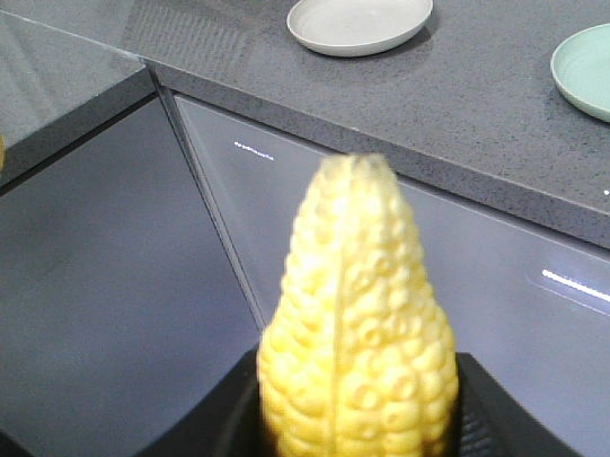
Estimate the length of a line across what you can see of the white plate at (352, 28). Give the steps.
Actual span ≈ 18.4 cm
Edges: (289, 28), (421, 28)
Span in the image = 421 − 289 = 132 px
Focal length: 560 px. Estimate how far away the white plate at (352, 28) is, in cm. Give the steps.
Distance = focal length × actual span ÷ span in the image = 560 × 18.4 ÷ 132 = 78.1 cm
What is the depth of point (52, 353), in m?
0.837
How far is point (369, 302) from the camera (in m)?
0.093
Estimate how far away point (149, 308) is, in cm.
96.3
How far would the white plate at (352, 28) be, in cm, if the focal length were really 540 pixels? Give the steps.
Distance = focal length × actual span ÷ span in the image = 540 × 18.4 ÷ 132 = 75.3 cm
